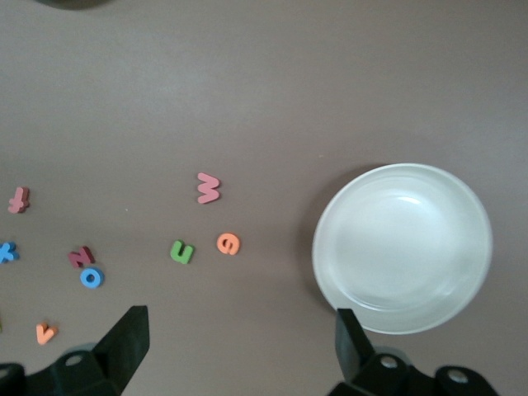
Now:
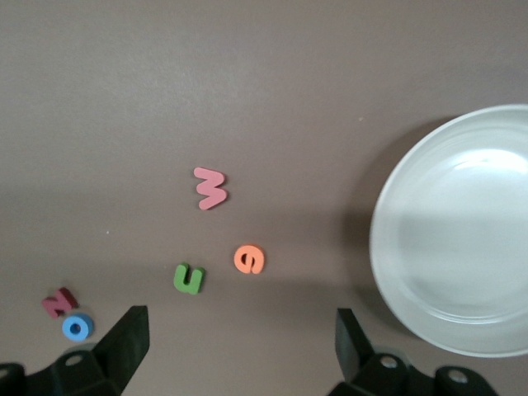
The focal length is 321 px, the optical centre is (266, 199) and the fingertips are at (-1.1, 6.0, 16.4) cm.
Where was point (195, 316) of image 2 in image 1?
[183, 280]
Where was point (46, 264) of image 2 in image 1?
[75, 226]
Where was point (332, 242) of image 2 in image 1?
[289, 240]
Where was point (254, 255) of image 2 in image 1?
[232, 241]
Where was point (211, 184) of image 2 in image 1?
[209, 186]
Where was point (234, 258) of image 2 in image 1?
[217, 241]
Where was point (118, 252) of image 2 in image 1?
[132, 225]
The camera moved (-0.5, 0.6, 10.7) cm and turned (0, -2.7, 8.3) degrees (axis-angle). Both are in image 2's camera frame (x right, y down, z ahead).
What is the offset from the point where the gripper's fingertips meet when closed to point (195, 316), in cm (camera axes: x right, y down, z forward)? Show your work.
In image 1: (183, 280)
Lens distortion: small
Corrected for the turn = (183, 280) rotated by (0, 2.7, -8.3) degrees = (211, 289)
Parallax in y = 289 - 316 = -27 px
Pixels from centre = 289 - 199 = 90 px
Depth = (focal length * move down - pixels from centre * move ahead) / parallax = (321 * 0.6 - 90 * 10.7) / (-27) = (192.6 - 963) / (-27) = -770.4 / (-27) = 28.5 cm
Right of the camera = (x - centre x) * depth / focal length = (195 - 266) * 28.5 / 321 = -6.3 cm
Down from the camera = (y - centre y) * depth / focal length = (316 - 199) * 28.5 / 321 = 10.4 cm
From the fingertips = (right, down, depth) - fingertips = (-6.3, 10.4, 28.5) - (-1.1, 6.0, 16.4) = (-5.2, 4.4, 12.1) cm
Between the fingers? no
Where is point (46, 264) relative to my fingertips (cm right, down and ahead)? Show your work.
In image 1: (75, 226)
Lens distortion: small
Corrected for the turn = (75, 226) rotated by (0, 2.7, -8.3) degrees = (101, 251)
Parallax in x = 101 - 46 = 55 px
Pixels from centre = 101 - 266 = -165 px
Depth = (focal length * move right - pixels from centre * move ahead) / parallax = (321 * (-0.5) - (-165) * 10.7) / 55 = (-160.5 - (-1765.5)) / 55 = 1605 / 55 = 29.2 cm
Right of the camera ≈ -20.2 cm
Down from the camera ≈ 6.0 cm
From the fingertips = (right, down, depth) - fingertips = (-20.2, 6.0, 29.2) - (-1.1, 6.0, 16.4) = (-19.1, 0.0, 12.8) cm
Between the fingers? no
